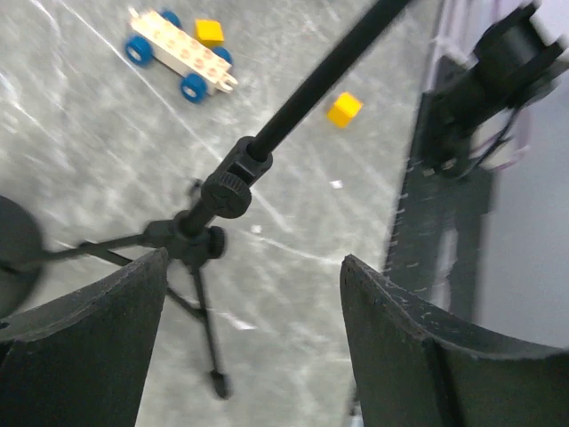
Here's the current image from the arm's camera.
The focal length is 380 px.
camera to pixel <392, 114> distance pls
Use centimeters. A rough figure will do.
Roughly 48 cm
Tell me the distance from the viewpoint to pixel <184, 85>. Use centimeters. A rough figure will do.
Roughly 37 cm
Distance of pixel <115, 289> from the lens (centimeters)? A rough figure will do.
Roughly 10 cm
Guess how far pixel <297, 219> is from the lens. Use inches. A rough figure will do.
Roughly 15 in
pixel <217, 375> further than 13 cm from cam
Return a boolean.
True
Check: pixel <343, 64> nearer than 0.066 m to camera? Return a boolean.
False
